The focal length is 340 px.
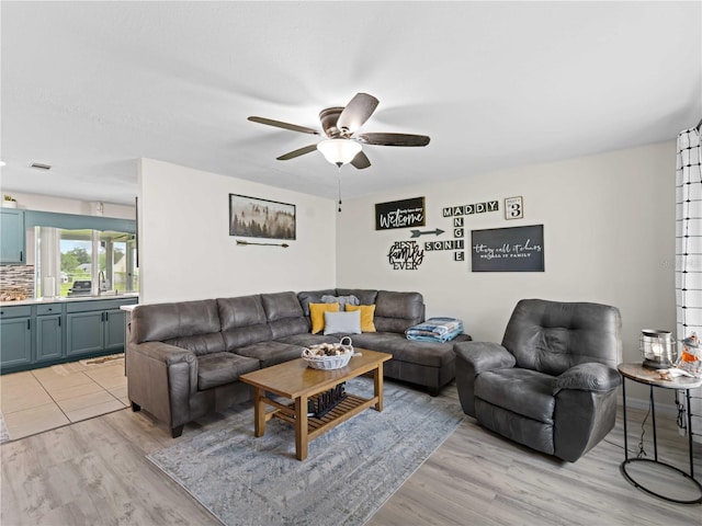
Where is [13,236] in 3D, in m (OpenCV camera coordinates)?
(-4.54, -0.36, 4.53)

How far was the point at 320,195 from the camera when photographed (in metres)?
5.20

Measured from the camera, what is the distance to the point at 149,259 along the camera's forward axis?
338cm

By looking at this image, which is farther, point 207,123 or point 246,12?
point 207,123

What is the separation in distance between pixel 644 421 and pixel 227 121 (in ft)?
13.6

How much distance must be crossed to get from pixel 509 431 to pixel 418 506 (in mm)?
955

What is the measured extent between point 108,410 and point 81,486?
125 cm

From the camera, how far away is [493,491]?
1983 mm

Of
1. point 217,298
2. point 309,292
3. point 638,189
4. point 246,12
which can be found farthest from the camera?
point 309,292

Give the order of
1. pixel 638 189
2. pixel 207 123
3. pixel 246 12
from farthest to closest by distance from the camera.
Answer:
pixel 638 189
pixel 207 123
pixel 246 12

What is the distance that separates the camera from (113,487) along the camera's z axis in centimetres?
203

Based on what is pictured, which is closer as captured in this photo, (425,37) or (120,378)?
(425,37)

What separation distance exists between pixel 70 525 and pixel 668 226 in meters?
4.75

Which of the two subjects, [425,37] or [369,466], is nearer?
[425,37]

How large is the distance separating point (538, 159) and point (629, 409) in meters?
2.55

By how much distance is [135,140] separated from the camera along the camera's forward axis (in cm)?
291

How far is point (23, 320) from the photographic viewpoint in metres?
4.31

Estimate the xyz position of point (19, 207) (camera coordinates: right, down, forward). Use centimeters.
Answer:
(-471, -79, 478)

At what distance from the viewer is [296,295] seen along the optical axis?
4.73 metres

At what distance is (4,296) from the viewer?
4578 millimetres

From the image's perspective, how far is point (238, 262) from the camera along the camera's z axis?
168 inches

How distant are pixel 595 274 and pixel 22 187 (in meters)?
7.05

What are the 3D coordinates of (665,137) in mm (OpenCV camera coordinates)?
(2698, -1078, 2889)
